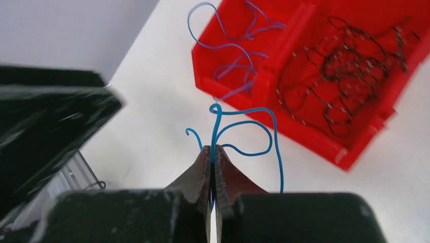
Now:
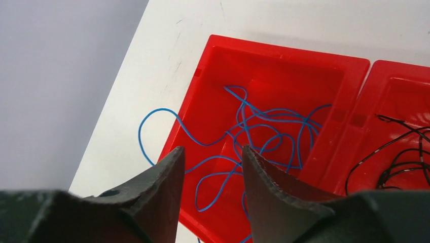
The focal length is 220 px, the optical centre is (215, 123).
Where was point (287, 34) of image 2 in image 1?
out of view
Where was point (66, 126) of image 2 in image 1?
[107, 46]
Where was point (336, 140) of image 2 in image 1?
[306, 11]
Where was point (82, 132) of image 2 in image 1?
[118, 55]
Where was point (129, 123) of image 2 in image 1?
[165, 43]
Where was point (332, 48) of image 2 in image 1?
out of view
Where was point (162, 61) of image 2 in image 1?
out of view
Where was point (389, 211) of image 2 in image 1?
on the gripper
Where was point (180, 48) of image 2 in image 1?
out of view
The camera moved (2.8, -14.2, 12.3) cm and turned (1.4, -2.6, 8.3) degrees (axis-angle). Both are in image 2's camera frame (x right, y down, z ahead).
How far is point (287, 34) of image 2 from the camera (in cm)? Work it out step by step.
Same point in image 1: out of view, so can't triangulate
Estimated depth ≈ 23.0 cm
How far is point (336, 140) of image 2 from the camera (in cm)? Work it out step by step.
Same point in image 1: (306, 11)
Lens distortion: small
Corrected for the turn = (306, 11) rotated by (-1.4, 2.6, -8.3) degrees = (300, 3)
Parallax in y = 3 - 140 = -137 px
Pixels from centre = 3 - 123 = -120 px
Depth = (focal length · move down - pixels from centre · move ahead) / parallax = (220 · (-14.2) - (-120) · 12.3) / (-137) = (-3124 - (-1476)) / (-137) = -1648 / (-137) = 12.0 cm
